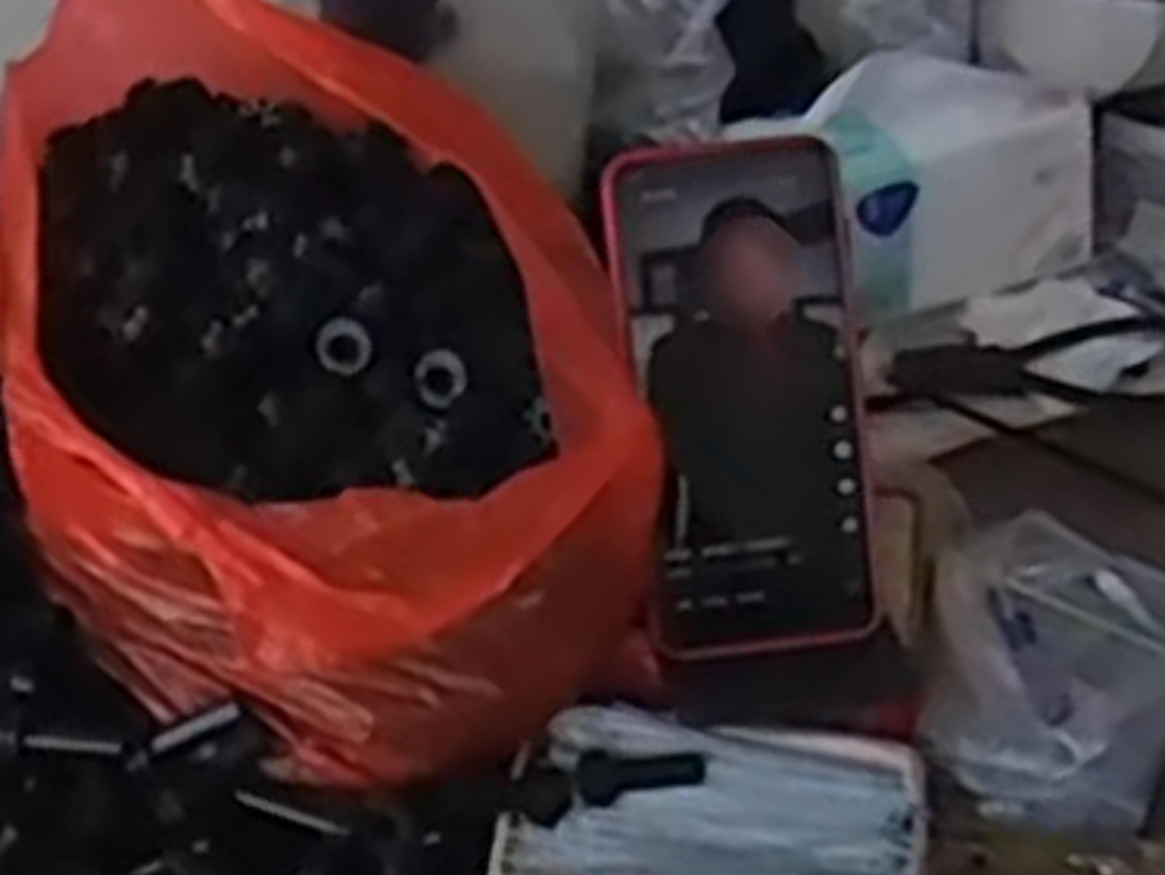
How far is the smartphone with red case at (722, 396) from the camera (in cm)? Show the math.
Opposite edges: (716, 141), (772, 651)
Actual size ≈ 16.5 cm
Size in the image = √((772 − 716)² + (651 − 141)²) = 513 px
Focal length ≈ 1910 px
Depth = focal length × actual size ÷ size in the image = 1910 × 16.5 ÷ 513 = 61.4 cm
